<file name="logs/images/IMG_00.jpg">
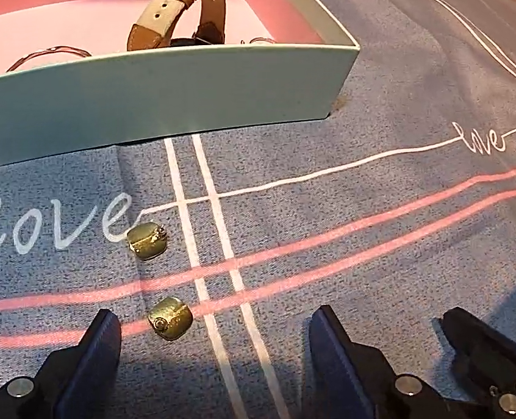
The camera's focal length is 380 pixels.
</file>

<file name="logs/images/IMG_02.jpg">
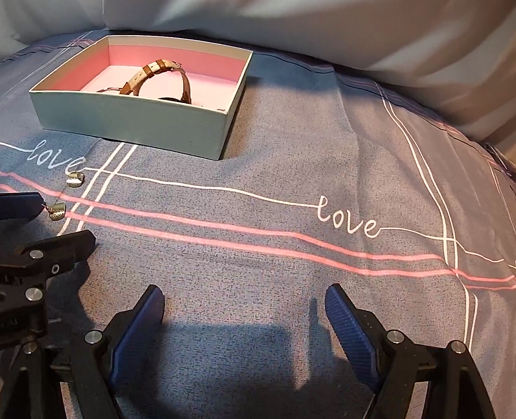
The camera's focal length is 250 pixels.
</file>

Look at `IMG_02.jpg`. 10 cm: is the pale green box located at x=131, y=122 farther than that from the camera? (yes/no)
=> yes
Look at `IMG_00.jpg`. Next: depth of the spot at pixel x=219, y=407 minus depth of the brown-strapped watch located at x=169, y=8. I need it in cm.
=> around -3.6 cm
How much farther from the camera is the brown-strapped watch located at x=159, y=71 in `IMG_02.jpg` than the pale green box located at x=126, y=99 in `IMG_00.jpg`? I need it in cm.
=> 3.2 cm
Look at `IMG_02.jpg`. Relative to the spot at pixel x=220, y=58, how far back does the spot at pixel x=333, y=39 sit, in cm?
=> around 4.3 cm
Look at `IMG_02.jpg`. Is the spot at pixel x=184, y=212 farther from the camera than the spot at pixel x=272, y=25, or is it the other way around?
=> the spot at pixel x=272, y=25
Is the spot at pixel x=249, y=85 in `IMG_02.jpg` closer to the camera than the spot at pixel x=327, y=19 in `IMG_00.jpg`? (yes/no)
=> no
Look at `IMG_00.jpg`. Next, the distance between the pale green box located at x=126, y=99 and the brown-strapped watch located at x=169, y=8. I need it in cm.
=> around 4.7 cm
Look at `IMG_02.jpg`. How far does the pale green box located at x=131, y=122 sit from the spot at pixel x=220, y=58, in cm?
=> around 15.1 cm
